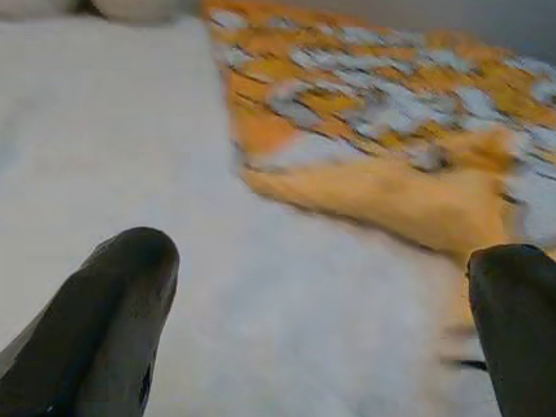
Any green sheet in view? no
What's the depth to the sheet near (x=16, y=161) in inches? Reply in plain English. Roughly 21.9 in from the viewpoint.
